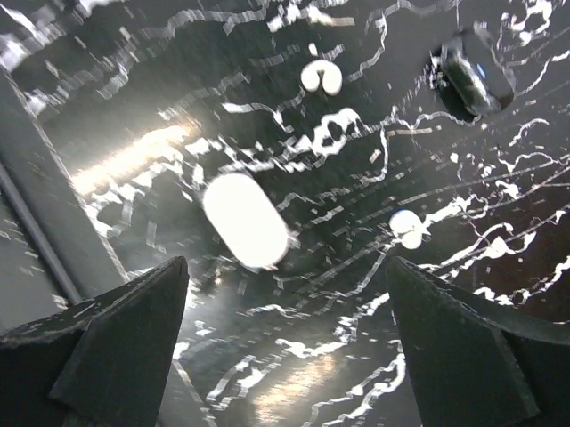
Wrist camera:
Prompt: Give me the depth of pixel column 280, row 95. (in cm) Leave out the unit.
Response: 25

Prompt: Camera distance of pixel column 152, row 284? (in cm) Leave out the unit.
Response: 11

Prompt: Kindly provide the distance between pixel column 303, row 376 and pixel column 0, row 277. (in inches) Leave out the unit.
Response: 9

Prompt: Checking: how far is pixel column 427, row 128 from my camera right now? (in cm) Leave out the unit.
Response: 27

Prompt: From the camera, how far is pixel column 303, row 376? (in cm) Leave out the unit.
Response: 26

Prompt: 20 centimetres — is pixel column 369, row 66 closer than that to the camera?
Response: no

